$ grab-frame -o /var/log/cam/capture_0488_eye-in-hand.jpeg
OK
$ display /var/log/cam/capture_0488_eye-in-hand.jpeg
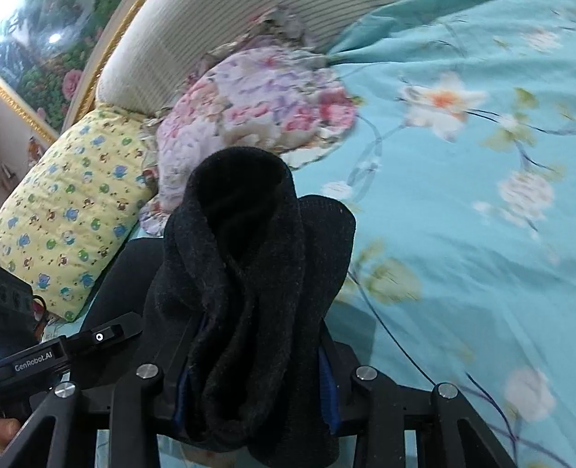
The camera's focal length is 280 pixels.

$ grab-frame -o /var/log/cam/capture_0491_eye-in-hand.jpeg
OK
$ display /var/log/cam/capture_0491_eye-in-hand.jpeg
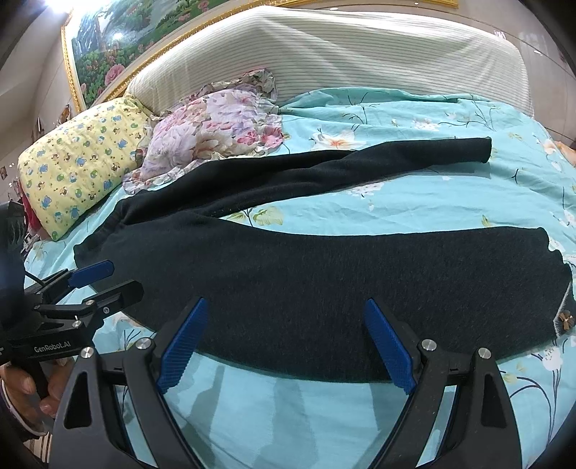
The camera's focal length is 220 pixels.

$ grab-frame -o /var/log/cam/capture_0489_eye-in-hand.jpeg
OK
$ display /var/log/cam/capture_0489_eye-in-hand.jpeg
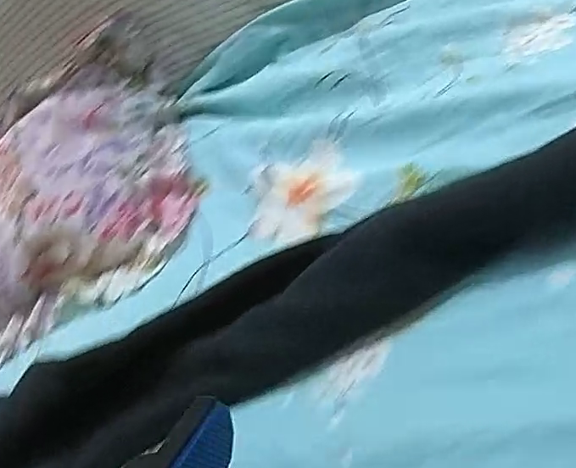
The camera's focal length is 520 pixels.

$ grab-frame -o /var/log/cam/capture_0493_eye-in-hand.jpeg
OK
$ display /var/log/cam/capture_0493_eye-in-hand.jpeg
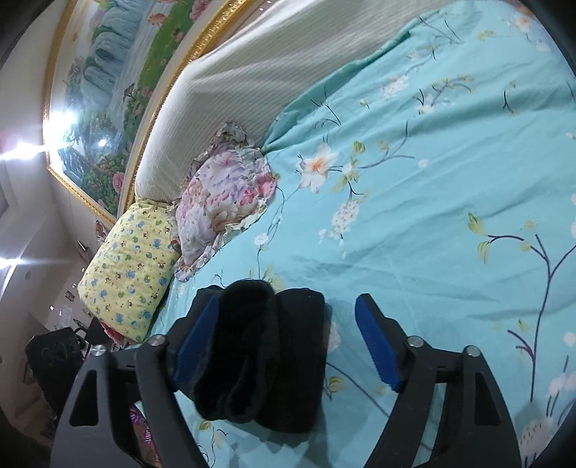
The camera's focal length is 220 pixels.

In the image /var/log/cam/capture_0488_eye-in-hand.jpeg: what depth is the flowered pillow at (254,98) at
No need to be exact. 40 centimeters
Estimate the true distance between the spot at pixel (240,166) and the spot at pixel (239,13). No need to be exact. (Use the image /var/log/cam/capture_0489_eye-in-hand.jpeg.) 17 centimeters
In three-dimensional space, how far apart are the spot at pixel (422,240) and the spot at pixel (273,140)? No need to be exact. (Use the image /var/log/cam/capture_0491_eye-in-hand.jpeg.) 38 centimeters
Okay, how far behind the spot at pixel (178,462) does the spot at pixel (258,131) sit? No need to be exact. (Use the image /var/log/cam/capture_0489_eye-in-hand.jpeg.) 36 centimeters
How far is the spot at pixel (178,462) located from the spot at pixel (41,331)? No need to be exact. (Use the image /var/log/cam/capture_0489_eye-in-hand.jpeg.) 48 centimeters
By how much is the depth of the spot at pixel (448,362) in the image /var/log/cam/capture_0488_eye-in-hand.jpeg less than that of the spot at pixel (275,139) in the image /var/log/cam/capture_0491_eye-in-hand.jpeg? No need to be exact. 31 centimeters
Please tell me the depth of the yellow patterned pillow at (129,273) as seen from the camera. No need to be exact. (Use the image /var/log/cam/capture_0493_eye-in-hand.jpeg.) 63 centimeters
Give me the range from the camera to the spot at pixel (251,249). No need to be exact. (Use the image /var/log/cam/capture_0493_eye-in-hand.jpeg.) 40 centimeters
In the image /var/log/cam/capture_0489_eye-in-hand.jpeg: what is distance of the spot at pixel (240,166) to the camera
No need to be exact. 45 centimeters
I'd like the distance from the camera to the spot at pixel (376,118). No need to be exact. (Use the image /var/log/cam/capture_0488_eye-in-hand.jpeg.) 32 centimeters
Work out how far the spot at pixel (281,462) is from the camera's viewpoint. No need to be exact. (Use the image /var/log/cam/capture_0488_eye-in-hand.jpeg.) 8 centimeters
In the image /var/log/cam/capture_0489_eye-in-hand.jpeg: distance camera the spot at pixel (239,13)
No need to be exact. 50 centimeters
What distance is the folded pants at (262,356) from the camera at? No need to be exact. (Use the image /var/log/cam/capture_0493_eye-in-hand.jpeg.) 13 centimeters
